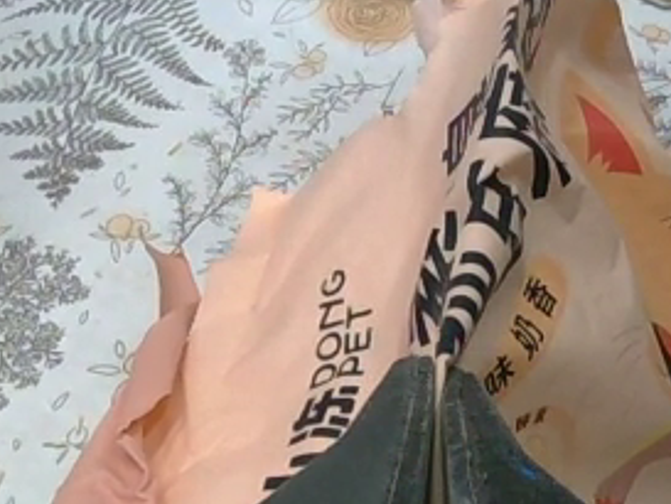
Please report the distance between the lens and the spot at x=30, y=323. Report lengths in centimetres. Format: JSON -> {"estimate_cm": 35.7}
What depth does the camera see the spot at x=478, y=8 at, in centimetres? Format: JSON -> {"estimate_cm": 23.7}
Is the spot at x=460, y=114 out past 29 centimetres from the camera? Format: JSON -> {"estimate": false}
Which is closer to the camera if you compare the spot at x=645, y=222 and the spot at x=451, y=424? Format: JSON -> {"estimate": "spot at x=451, y=424"}
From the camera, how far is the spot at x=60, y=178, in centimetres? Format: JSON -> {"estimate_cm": 39.4}
